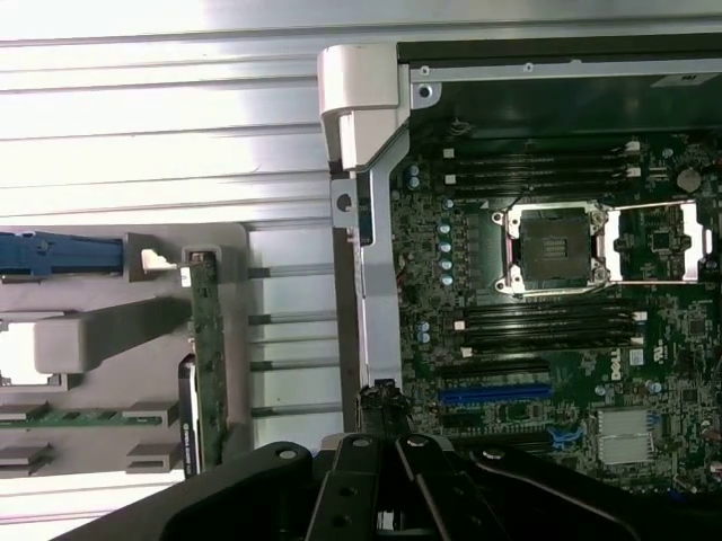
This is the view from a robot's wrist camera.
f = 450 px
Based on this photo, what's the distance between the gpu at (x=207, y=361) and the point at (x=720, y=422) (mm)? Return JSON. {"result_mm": 424}
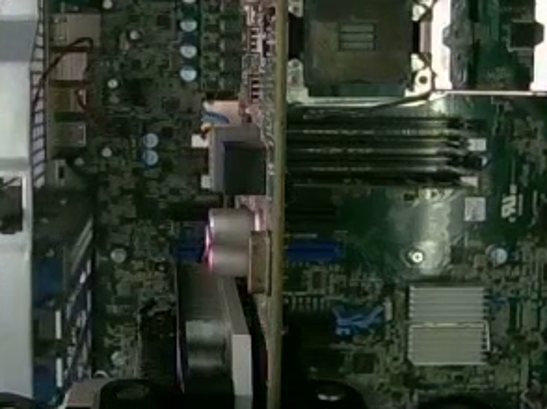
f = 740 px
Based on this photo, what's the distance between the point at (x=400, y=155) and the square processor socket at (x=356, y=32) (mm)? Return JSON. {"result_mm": 72}
